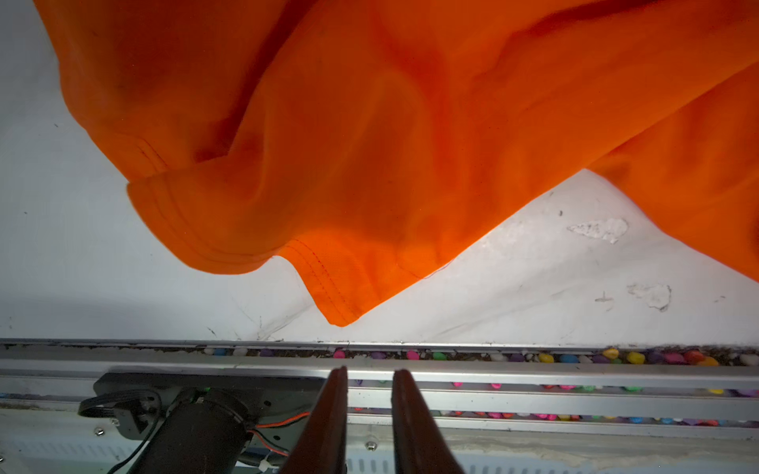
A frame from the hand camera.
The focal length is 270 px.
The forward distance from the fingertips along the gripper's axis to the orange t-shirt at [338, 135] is 1.9 in.
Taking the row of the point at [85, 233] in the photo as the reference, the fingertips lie below it.
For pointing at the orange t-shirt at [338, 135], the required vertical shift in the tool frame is up.
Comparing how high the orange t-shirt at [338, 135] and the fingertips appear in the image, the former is higher.
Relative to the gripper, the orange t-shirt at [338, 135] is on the left.
